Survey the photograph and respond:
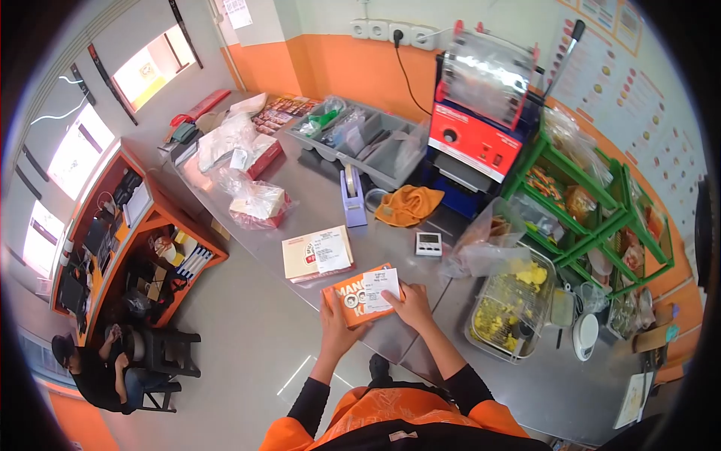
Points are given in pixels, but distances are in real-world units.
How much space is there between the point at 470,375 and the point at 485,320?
17.8cm

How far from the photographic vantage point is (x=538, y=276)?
49.2 cm

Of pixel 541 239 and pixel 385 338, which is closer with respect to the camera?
pixel 541 239

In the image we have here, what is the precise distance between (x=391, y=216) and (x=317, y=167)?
1.280ft

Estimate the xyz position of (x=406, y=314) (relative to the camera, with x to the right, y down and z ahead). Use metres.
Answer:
(0.096, 0.171, 0.463)

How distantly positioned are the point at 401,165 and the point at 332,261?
36.6 cm

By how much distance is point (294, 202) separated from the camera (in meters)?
0.722

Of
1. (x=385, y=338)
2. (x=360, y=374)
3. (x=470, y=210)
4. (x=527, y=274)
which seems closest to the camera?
(x=527, y=274)

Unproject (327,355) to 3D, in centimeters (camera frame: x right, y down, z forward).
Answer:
(-6.7, 25.0, 42.6)

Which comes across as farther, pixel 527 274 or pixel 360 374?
pixel 360 374

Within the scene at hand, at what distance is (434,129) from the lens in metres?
0.465

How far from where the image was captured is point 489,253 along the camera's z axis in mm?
440

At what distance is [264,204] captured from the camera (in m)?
0.646

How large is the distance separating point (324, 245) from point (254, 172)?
0.450 meters

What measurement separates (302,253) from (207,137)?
3.109 ft

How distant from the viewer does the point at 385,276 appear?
1.739 ft

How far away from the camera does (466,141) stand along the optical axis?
43.5 centimetres

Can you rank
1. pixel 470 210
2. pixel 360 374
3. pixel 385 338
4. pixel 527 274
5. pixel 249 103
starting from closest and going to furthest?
pixel 527 274 → pixel 470 210 → pixel 385 338 → pixel 249 103 → pixel 360 374

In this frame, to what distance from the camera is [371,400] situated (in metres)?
0.342

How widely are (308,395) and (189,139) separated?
59.42 inches

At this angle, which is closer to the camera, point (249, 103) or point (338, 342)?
point (338, 342)

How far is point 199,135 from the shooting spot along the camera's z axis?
1.096 metres

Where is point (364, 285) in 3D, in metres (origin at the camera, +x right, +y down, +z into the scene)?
(0.009, 0.120, 0.527)
